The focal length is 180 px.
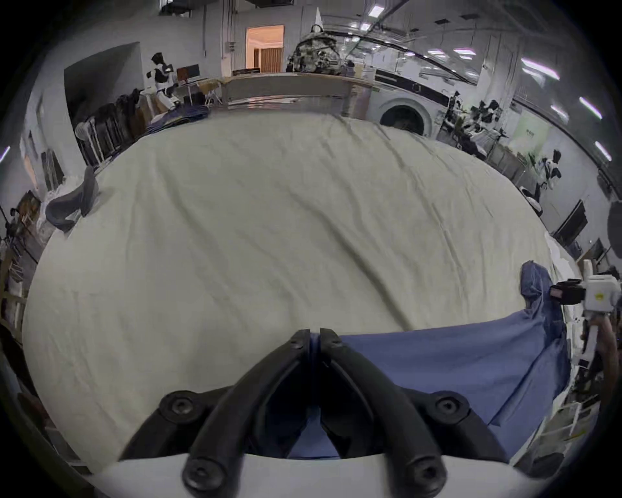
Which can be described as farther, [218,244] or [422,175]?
[422,175]

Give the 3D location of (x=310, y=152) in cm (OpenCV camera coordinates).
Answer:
(-0.2, -20.0, 34.9)

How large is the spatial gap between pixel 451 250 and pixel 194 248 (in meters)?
0.359

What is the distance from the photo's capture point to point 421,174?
1.196ft

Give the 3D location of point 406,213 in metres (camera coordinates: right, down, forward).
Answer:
(0.153, -0.059, 0.269)

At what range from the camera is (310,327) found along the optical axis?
0.159m

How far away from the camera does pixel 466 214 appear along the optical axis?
301 millimetres

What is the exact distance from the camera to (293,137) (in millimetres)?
397

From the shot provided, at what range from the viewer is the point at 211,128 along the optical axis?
1.409ft

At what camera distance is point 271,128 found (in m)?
0.436

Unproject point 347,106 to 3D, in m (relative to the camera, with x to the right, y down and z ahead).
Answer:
(0.239, -0.954, 0.974)

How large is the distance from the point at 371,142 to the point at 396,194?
9.85 inches

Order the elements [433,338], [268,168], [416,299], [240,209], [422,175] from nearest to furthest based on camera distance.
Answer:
[433,338], [416,299], [240,209], [268,168], [422,175]

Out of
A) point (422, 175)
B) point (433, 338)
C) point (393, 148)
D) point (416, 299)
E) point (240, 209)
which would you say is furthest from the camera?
point (393, 148)

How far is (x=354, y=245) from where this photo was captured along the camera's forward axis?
21.8 centimetres

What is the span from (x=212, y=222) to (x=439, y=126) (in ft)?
5.113

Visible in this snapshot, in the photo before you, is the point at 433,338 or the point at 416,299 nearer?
the point at 433,338

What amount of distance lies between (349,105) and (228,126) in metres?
0.936

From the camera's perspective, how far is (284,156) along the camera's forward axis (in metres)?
0.329

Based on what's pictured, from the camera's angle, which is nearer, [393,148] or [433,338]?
[433,338]

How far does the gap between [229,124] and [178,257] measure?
49.1 centimetres

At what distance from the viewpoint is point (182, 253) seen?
18.4cm

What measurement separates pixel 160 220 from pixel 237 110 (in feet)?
2.195
